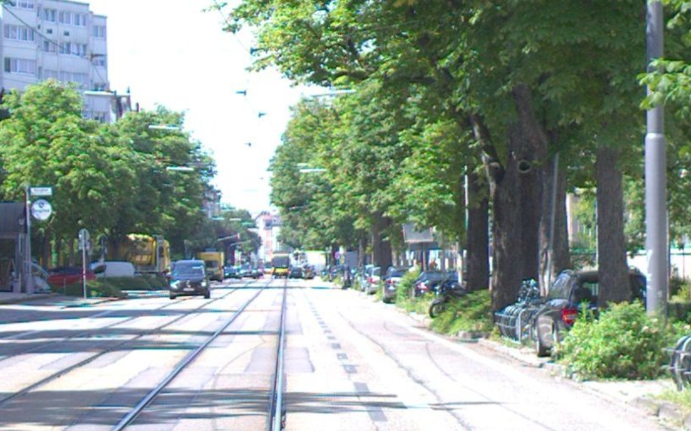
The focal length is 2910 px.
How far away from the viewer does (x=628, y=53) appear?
41257 mm

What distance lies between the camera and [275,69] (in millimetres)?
73006

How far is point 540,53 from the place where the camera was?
150 feet

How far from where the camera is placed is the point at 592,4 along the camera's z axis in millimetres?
41140

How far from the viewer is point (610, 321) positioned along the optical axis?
39585 mm

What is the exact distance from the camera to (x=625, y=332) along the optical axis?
127ft

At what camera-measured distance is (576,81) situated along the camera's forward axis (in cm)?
4610

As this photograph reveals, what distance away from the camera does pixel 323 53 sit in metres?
70.4
